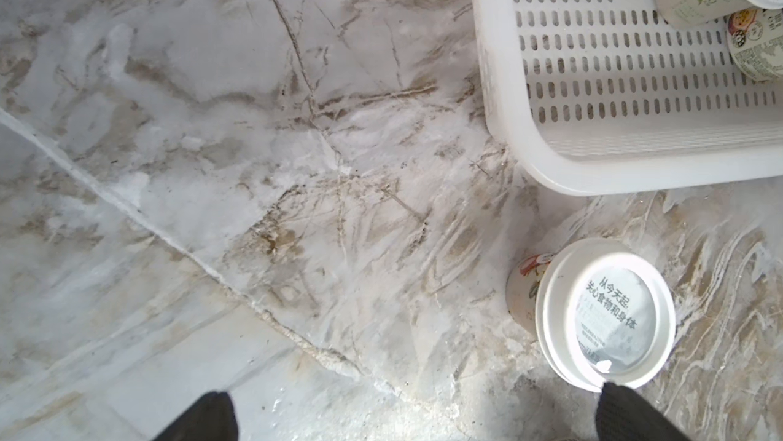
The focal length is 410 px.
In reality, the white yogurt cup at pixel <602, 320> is 6.9 centimetres wide.
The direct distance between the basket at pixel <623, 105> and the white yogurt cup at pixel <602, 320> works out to 15.6 centimetres.
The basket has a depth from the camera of 29.8 centimetres.
